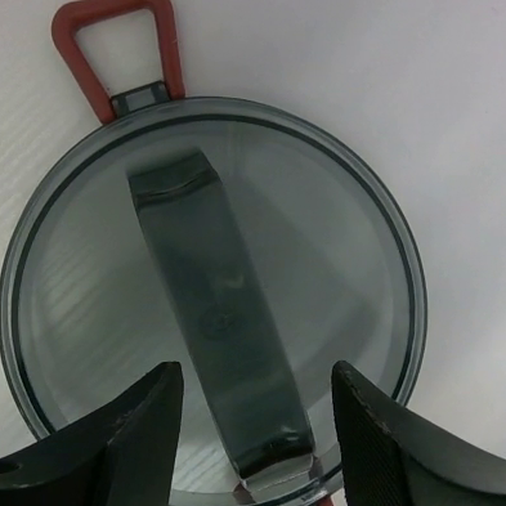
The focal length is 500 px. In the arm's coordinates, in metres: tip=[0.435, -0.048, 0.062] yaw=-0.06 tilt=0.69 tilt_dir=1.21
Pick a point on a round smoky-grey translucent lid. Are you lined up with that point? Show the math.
Round smoky-grey translucent lid: at (90, 318)
Where the gripper would land if it went straight down: (252, 374)
Gap right in the image ≈ -0.050 m
Gap up in the image ≈ 0.011 m
Image right, in the arm's axes = (cos(yaw), sin(yaw)) = (cos(-0.06), sin(-0.06)) = (0.998, -0.060)
Image up, in the arm's axes = (-sin(yaw), cos(yaw)) = (0.060, 0.998)
Move = gap right * image right + gap up * image up = -0.050 * (0.998, -0.060) + 0.011 * (0.060, 0.998) = (-0.049, 0.014) m
Goal = tip + move = (0.435, -0.048) + (-0.049, 0.014) = (0.386, -0.034) m
Distance to move = sqrt((-0.049)^2 + 0.014^2) = 0.051 m
Lined up (within 0.02 m)? 0.051 >= 0.02, so no
